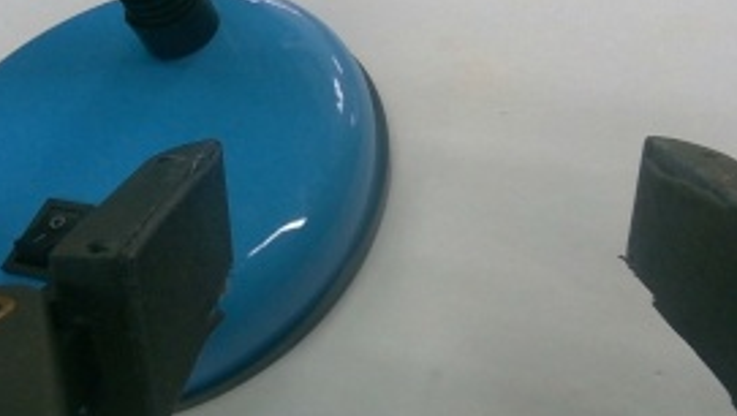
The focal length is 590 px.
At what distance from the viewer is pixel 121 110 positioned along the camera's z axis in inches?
6.56

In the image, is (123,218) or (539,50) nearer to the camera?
(123,218)

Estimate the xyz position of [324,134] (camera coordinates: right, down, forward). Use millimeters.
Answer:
(-11, -19, 152)

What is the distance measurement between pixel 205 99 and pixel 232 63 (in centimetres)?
1.4

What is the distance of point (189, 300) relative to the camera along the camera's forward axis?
0.084m

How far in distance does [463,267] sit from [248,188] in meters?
0.058

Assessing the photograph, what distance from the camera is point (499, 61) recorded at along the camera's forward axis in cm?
18.8

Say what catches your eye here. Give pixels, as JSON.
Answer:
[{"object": "small black rocker switch", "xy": [47, 237]}]

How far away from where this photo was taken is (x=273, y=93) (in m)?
0.161

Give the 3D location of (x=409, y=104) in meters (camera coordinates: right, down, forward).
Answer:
(0.013, -0.033, 0.184)

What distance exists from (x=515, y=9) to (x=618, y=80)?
46 millimetres

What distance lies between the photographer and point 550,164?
0.164 metres

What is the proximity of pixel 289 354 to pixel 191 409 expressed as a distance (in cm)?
2.6

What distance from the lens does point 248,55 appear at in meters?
0.170

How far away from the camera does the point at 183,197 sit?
0.275 feet

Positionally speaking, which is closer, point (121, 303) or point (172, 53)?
point (121, 303)

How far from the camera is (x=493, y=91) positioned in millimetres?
182

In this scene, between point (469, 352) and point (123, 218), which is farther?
point (469, 352)
